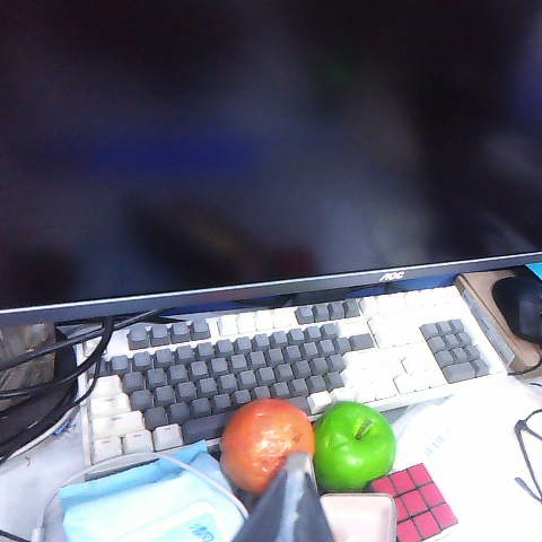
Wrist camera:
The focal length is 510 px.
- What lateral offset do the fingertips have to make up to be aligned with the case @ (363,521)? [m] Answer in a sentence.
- Lining my fingers up with the case @ (363,521) takes a sideways move of 0.022 m to the right.
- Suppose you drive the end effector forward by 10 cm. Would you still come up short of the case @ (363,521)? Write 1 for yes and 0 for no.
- 1
